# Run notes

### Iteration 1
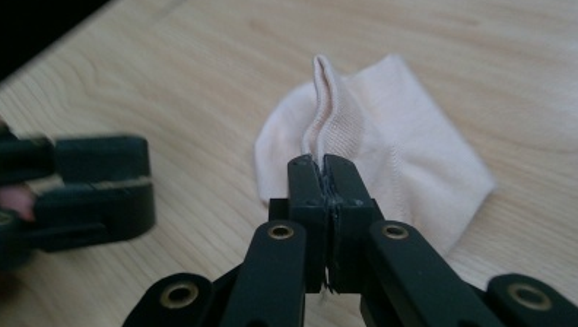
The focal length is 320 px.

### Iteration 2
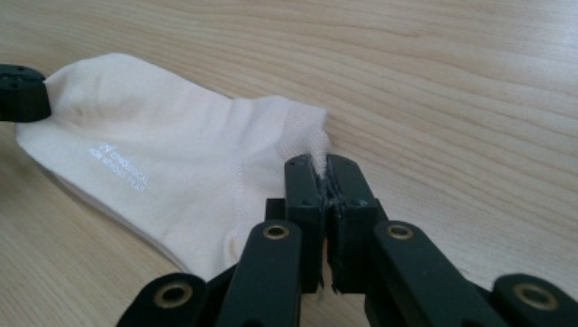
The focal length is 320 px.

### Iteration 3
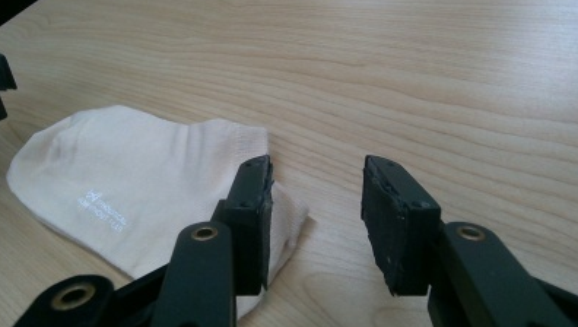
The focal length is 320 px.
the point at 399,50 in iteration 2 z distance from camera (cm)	17
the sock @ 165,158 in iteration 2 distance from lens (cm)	15
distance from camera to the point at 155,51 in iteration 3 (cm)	27
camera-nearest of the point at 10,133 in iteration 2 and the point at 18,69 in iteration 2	point at 18,69 in iteration 2
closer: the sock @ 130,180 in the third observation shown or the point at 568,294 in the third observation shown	point at 568,294 in the third observation shown
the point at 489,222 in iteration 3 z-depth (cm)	12
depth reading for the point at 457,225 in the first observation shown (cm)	11
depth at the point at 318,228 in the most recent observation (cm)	14
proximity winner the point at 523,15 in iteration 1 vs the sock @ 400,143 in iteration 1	sock @ 400,143 in iteration 1
